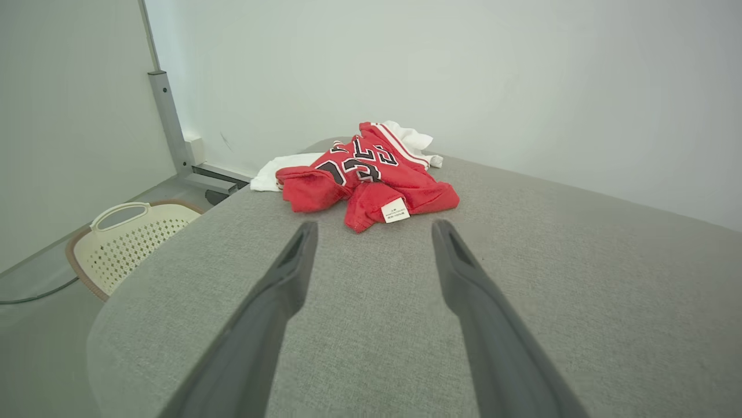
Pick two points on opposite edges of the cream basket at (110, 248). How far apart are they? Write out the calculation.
Actual span ≈ 23.2 cm
Edge pixels: (78, 278), (166, 200)
Span in pixels = √((166 - 78)² + (278 - 200)²) = 118 px
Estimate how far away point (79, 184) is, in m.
0.60
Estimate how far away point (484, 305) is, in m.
0.07
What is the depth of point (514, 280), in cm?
26.9
